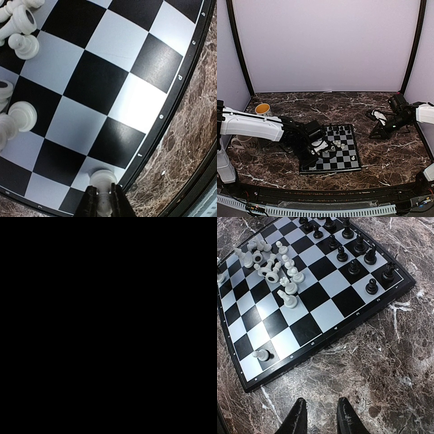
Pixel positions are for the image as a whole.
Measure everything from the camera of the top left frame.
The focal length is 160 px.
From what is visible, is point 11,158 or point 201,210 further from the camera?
point 201,210

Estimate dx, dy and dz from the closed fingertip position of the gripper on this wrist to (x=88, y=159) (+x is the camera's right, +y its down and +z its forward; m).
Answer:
(-0.011, -0.019, 0.012)

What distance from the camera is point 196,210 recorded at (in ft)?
0.532

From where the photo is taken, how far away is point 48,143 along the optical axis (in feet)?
0.320

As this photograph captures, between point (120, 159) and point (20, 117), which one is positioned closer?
point (20, 117)

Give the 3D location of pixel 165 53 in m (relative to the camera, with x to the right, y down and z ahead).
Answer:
(0.040, -0.038, 0.098)

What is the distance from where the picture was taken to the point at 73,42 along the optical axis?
0.087 meters

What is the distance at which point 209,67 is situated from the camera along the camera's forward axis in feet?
0.409

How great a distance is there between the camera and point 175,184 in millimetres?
146

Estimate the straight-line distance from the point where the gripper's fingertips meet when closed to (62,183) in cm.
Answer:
3.5

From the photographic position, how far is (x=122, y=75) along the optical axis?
96 mm

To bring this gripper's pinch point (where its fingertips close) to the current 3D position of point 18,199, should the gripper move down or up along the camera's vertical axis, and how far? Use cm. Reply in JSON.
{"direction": "down", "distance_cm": 2.6}

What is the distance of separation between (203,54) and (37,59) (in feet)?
0.458

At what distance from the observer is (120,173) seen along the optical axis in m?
0.111

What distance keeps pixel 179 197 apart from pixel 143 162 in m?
0.100

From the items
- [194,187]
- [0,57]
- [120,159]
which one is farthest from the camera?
[194,187]

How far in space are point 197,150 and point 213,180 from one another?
2.83 inches

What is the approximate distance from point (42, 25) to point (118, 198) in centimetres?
11.0

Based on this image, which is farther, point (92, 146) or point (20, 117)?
point (92, 146)

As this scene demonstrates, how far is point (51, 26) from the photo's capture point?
83 mm

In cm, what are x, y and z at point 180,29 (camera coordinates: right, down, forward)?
(5.4, -5.8, 9.6)

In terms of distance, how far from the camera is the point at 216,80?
12.9 cm

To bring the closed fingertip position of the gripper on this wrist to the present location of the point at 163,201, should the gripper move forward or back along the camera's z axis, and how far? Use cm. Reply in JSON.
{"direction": "forward", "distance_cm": 5.8}

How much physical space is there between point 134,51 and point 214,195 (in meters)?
0.220

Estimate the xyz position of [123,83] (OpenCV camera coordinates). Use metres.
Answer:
(0.010, -0.016, 0.098)

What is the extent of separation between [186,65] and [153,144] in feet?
0.210

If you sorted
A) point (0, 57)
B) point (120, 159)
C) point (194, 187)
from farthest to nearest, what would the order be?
point (194, 187) > point (120, 159) > point (0, 57)
